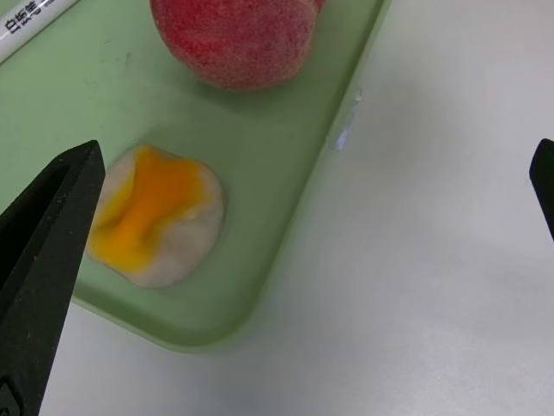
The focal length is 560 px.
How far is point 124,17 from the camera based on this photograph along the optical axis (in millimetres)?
270

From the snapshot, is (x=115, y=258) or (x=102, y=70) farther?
(x=102, y=70)

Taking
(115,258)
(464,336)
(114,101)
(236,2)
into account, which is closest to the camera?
(236,2)

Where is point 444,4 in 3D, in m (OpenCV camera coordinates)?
(0.077, -0.094, 0.254)

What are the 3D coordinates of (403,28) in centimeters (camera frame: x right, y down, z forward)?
(5.8, -8.3, 25.5)

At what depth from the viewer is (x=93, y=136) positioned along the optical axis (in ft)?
0.88

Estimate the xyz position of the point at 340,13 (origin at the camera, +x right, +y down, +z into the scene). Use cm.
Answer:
(3.0, -9.1, 25.7)

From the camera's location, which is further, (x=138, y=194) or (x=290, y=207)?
(x=290, y=207)

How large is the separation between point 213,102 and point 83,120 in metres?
0.07

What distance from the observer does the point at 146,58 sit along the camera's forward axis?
0.27 m

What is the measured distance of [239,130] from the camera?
0.26 meters

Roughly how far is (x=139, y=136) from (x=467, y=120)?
0.15 meters

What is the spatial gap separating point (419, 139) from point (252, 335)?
0.12 metres

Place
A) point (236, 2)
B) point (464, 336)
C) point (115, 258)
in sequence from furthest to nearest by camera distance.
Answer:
point (464, 336), point (115, 258), point (236, 2)

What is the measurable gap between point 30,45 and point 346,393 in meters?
0.23

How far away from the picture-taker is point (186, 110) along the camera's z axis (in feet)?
0.87

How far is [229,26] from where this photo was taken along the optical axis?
0.650 feet

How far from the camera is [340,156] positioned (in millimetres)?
256

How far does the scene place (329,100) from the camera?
0.26 metres

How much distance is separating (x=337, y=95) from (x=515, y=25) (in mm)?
86

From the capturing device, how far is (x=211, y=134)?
262mm

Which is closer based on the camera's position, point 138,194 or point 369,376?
point 138,194

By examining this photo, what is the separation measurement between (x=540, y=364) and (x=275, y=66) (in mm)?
168
